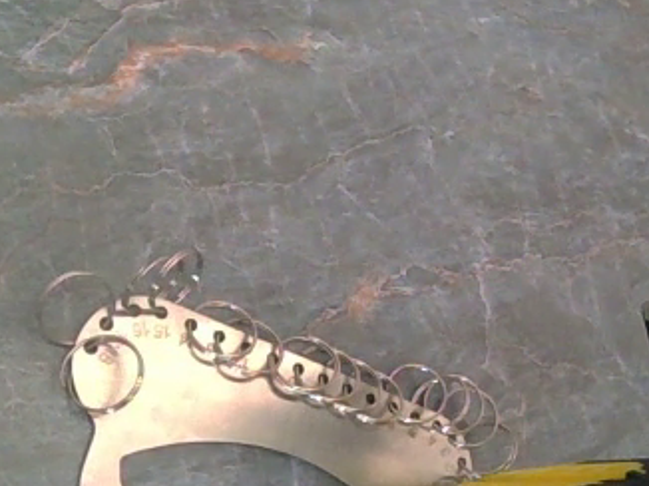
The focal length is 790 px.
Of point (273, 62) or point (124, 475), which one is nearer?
point (124, 475)

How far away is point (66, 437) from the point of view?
0.22 metres

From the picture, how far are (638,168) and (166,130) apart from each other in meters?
0.26

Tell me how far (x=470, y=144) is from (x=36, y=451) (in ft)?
0.72

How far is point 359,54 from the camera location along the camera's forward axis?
0.33 metres

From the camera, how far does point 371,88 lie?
0.33m

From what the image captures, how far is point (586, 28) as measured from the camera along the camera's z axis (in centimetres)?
42.2

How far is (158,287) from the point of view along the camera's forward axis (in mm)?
250

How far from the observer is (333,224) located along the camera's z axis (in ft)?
0.96

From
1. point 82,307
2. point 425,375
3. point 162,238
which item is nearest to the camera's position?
point 82,307

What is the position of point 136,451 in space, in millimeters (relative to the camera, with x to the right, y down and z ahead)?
(-55, 62, 230)

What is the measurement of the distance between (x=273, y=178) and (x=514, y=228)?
0.12 metres

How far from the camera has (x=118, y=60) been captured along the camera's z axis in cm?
26.9

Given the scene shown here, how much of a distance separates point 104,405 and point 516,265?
18.7cm

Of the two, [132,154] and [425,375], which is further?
[425,375]

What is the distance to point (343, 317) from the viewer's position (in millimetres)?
283

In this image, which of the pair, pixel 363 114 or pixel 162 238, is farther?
pixel 363 114

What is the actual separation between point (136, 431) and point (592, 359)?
0.21 m

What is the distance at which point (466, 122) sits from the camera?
35.0 centimetres

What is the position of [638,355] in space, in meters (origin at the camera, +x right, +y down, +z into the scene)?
(0.149, 0.053, 0.363)

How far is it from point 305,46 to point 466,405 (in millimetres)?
154

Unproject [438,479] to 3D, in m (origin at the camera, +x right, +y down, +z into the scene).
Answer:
(0.042, 0.087, 0.281)

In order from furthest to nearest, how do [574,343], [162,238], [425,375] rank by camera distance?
1. [574,343]
2. [425,375]
3. [162,238]
